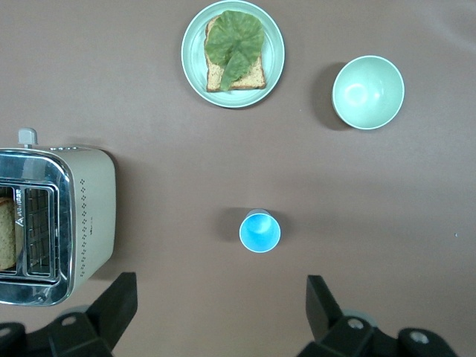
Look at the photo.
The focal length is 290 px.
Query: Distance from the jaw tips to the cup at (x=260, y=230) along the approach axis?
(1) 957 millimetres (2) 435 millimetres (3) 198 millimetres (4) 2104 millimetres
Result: 2
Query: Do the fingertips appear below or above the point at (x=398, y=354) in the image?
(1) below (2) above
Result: 2
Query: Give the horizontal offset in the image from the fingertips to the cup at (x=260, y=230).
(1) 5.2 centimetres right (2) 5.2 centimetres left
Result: 1
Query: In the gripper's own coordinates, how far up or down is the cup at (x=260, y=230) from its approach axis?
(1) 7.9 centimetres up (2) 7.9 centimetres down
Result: 2
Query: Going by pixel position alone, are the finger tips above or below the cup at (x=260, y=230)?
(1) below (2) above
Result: 1
